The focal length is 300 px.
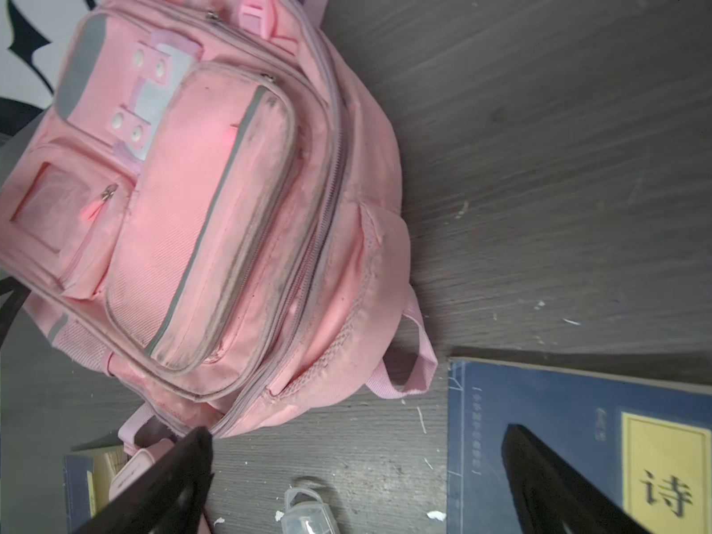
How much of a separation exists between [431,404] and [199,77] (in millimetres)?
256

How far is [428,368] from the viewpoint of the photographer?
0.200m

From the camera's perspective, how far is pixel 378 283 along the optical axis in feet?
0.501

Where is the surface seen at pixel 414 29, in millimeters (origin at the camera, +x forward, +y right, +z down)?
(223, 43, -166)

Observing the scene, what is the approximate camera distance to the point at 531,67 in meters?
0.186

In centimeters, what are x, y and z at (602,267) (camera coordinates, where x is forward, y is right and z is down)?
(16.5, 13.8, 0.0)

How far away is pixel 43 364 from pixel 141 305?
40.3cm

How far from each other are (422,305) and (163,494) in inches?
6.57

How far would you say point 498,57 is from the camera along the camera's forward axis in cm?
19.6

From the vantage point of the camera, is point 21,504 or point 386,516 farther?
point 21,504

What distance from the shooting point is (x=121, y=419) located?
35.7 centimetres

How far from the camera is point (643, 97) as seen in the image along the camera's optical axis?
0.161 m

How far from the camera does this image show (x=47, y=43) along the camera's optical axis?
427 millimetres

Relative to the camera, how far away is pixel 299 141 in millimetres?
177

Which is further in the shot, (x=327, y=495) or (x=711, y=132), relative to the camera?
(x=327, y=495)

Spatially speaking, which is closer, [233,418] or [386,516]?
[233,418]

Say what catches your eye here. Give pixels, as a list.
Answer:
- clear plastic case (308, 513)

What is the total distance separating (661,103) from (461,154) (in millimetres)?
104
